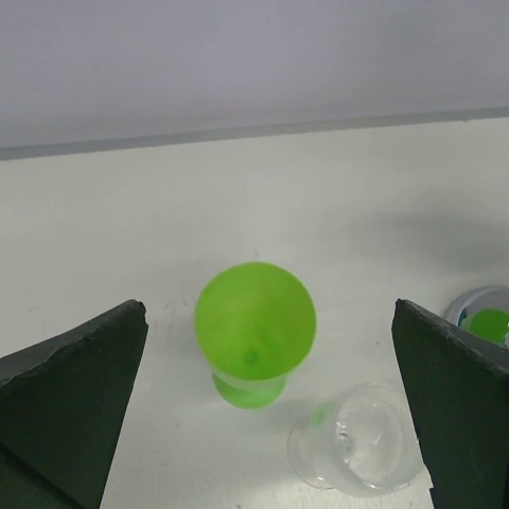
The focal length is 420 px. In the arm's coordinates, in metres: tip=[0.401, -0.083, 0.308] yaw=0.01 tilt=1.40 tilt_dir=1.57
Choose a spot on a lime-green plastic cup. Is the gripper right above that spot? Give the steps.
Lime-green plastic cup: pixel (253, 313)
Spot straight below the gripper: (252, 389)
Offset right in the picture ≈ 0.001 m
Offset up in the picture ≈ 0.072 m
Picture right, in the arm's axes = (cos(yaw), sin(yaw)) = (cos(0.01), sin(0.01)) = (1.000, 0.010)
Picture up, in the arm's axes = (-sin(yaw), cos(yaw)) = (-0.010, 1.000)
Move = offset right * picture right + offset up * picture up = 0.001 * (1.000, 0.010) + 0.072 * (-0.010, 1.000) = (0.000, 0.072) m
Goal = tip + move = (0.401, -0.083) + (0.000, 0.072) = (0.401, -0.011) m
Distance to move = sqrt(0.000^2 + 0.072^2) = 0.072 m
Lined up (within 0.02 m)? 0.072 >= 0.02, so no
